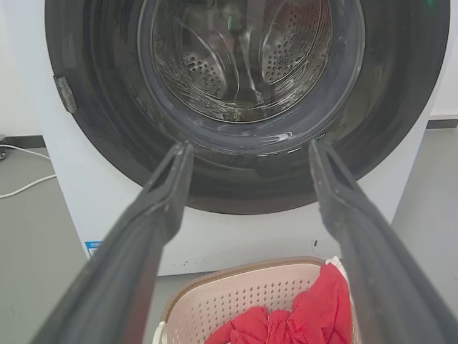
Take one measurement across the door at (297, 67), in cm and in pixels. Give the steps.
Physical span ≈ 49.0 cm
Edge pixels: (52, 67), (439, 67)
Span in pixels = 439 - 52 = 387 px
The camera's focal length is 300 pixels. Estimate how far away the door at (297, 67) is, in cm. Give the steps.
Distance from the camera = focal length · physical span / span in pixels = 300 · 49.0 / 387 = 38.0 cm
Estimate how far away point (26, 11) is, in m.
0.346
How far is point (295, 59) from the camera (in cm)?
48.0
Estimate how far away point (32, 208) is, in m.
0.811
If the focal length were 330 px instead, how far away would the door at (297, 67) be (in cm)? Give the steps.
Distance from the camera = focal length · physical span / span in pixels = 330 · 49.0 / 387 = 41.8 cm
